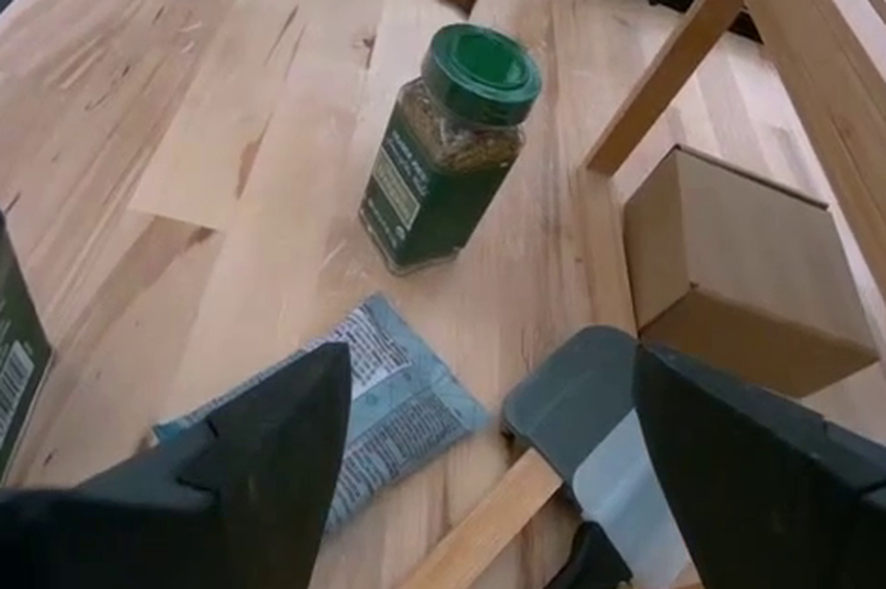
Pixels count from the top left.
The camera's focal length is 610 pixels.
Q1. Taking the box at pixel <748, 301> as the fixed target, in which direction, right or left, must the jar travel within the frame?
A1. Right

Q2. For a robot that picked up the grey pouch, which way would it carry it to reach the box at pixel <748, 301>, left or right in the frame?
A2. Right

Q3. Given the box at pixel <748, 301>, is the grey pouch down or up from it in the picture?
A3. Down

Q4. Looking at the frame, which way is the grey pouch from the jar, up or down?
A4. Down

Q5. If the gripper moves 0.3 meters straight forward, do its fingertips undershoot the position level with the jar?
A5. Nope

